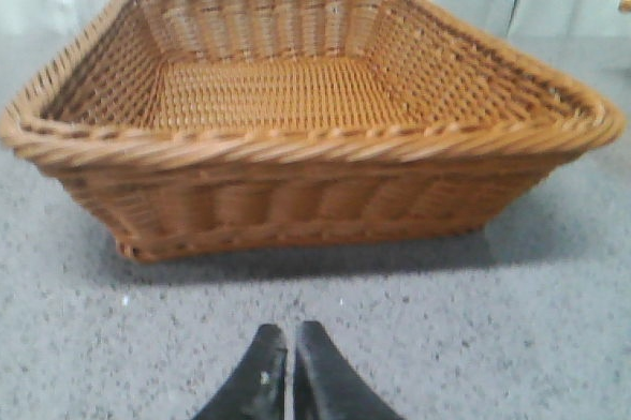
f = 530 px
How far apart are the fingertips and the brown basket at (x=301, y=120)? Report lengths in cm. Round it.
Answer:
27 cm, roughly.
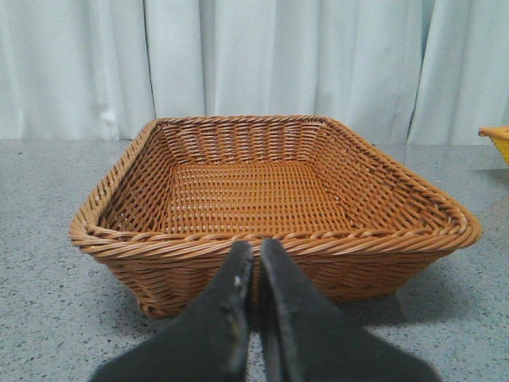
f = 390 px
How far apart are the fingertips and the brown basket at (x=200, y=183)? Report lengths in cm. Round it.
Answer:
33 cm, roughly.
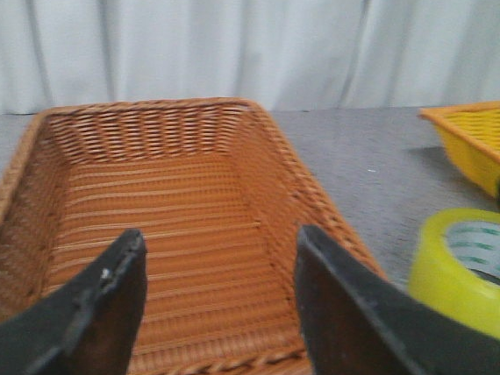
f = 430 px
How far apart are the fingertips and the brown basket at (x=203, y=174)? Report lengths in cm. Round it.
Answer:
34 cm, roughly.
